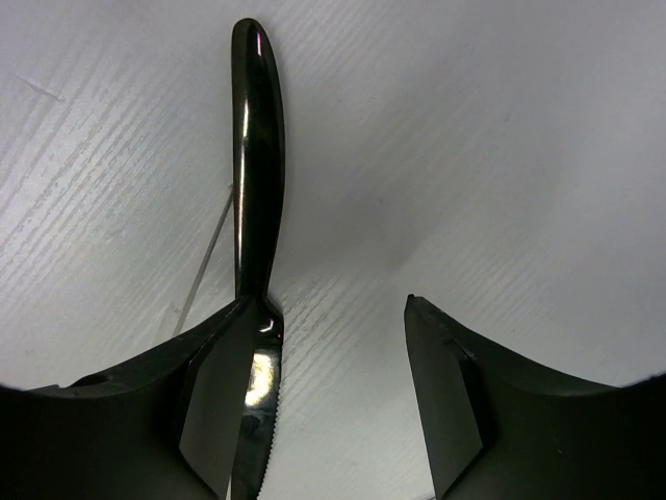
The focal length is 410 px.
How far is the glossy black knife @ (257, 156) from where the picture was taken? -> ~13.6 cm
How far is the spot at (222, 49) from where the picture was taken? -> ~12.6 cm
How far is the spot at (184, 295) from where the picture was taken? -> ~15.4 cm
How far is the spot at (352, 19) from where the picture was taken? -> ~12.8 cm
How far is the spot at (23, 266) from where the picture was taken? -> ~14.1 cm
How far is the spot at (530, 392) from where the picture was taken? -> ~6.0 cm
